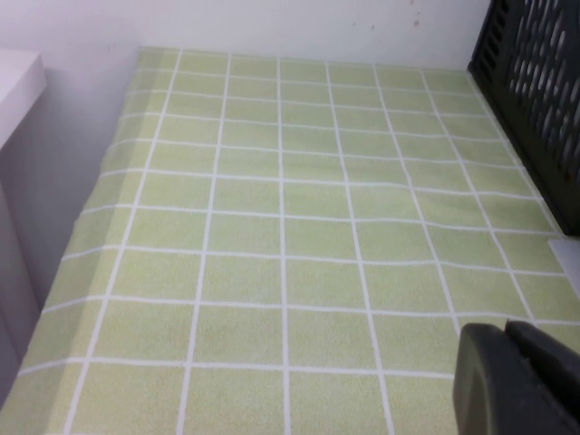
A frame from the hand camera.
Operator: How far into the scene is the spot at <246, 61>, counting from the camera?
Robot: 53.3 cm.
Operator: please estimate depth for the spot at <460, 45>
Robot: 55.6 cm.
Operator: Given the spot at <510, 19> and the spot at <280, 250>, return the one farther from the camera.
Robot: The spot at <510, 19>.
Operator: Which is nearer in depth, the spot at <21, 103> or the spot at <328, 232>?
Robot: The spot at <328, 232>.
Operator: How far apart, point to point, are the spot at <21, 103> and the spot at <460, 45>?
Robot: 41.9 cm.
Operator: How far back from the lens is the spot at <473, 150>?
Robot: 45.7 cm.
